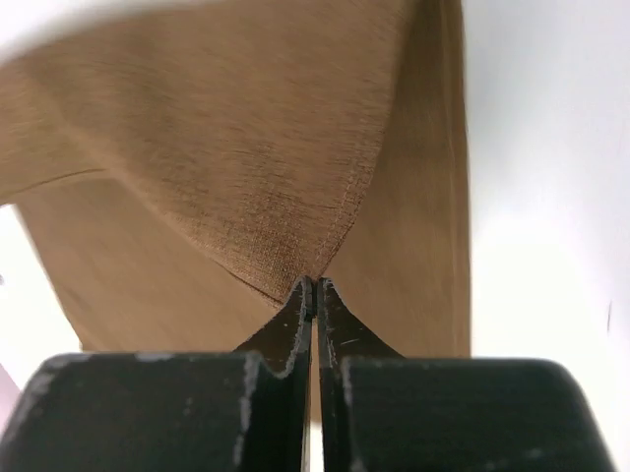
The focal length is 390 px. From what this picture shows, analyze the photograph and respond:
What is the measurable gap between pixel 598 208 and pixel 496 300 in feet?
0.23

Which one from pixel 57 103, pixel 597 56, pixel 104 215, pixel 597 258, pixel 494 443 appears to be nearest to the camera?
pixel 494 443

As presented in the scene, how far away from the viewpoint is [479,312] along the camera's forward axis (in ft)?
0.75

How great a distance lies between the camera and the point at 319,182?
0.690ft

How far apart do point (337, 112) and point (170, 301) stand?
0.798 ft

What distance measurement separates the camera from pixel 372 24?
194 mm

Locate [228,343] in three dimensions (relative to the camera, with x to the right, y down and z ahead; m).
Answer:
(-0.078, 0.092, 0.335)

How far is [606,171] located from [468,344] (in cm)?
12.4

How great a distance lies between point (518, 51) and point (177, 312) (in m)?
0.33

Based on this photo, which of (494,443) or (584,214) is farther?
(584,214)

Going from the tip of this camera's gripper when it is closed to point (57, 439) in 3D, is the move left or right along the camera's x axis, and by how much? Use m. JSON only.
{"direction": "left", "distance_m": 0.019}

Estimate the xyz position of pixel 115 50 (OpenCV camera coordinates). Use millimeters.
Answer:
(-146, -136, 273)

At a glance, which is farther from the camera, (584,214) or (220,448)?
(584,214)

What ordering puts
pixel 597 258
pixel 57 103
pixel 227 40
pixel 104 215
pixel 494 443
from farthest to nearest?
pixel 104 215 → pixel 57 103 → pixel 227 40 → pixel 597 258 → pixel 494 443

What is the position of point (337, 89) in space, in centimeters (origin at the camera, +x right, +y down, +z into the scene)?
(1.1, -8.3, 21.1)

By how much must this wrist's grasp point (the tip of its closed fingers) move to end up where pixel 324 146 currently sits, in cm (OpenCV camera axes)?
(0.5, -6.9, 6.5)

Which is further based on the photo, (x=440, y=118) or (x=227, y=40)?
(x=227, y=40)

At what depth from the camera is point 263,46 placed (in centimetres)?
22.1

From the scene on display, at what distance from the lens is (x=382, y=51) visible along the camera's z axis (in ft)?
0.65

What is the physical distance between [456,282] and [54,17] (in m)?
0.37

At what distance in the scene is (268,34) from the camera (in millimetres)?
218

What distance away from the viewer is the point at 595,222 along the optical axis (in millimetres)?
184

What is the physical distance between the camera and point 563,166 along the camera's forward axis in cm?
18.1

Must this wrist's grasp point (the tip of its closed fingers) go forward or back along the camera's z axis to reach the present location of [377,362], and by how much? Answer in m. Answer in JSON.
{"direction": "back", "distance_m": 0.116}

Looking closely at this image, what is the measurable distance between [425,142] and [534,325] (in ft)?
0.40

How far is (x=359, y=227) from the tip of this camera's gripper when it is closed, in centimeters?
9.8

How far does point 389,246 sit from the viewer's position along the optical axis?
23.7 centimetres
